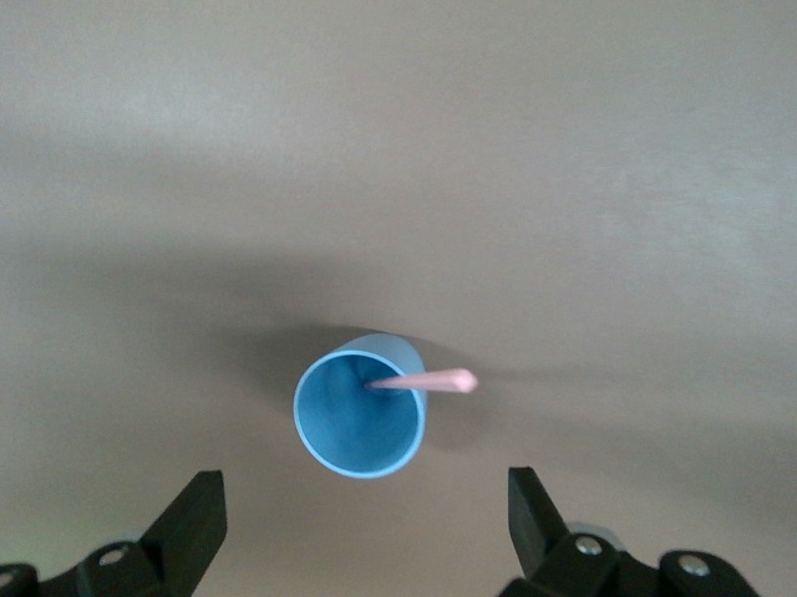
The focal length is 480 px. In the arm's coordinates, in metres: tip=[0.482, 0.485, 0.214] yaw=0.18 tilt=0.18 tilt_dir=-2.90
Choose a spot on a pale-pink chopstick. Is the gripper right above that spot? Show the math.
Pale-pink chopstick: at (425, 382)
Where the gripper would land: (419, 374)
Gap right in the picture: about 0.003 m
Gap up in the picture: about -0.005 m
Picture right, in the arm's axes = (cos(yaw), sin(yaw)) = (cos(0.18), sin(0.18)) = (0.984, 0.179)
Picture up, in the arm's axes = (-sin(yaw), cos(yaw)) = (-0.179, 0.984)
Move = gap right * picture right + gap up * picture up = 0.003 * (0.984, 0.179) + (-0.005) * (-0.179, 0.984) = (0.004, -0.004) m
Goal = tip + move = (0.482, 0.485) + (0.004, -0.004) = (0.486, 0.481) m
Length of the move = sqrt(0.004^2 + (-0.004)^2) = 0.006 m
Lined up (within 0.02 m)? 0.006 < 0.02, so yes
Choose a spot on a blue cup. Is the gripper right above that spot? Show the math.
Blue cup: at (358, 417)
Where the gripper would land: (419, 374)
Gap right in the picture: about -0.053 m
Gap up in the picture: about -0.049 m
Picture right, in the arm's axes = (cos(yaw), sin(yaw)) = (cos(0.18), sin(0.18)) = (0.984, 0.179)
Picture up, in the arm's axes = (-sin(yaw), cos(yaw)) = (-0.179, 0.984)
Move = gap right * picture right + gap up * picture up = -0.053 * (0.984, 0.179) + (-0.049) * (-0.179, 0.984) = (-0.043, -0.058) m
Goal = tip + move = (0.482, 0.485) + (-0.043, -0.058) = (0.439, 0.427) m
Length of the move = sqrt((-0.043)^2 + (-0.058)^2) = 0.072 m
Lined up (within 0.02 m)? 0.072 >= 0.02, so no
